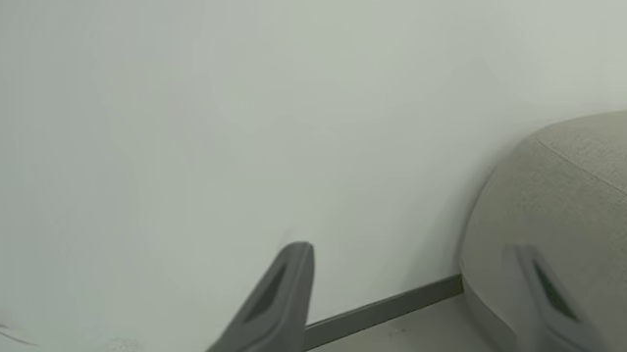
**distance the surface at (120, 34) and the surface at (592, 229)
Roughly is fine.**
Straight line: 45 centimeters.

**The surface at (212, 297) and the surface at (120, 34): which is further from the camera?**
My answer is the surface at (212, 297).

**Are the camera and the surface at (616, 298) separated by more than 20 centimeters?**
Yep

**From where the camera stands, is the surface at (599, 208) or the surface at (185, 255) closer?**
The surface at (599, 208) is the nearer one.

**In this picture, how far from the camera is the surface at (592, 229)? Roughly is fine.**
Close to 44 centimeters.

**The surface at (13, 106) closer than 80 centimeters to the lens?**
Yep

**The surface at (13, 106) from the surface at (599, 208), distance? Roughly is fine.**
Straight line: 50 centimeters.

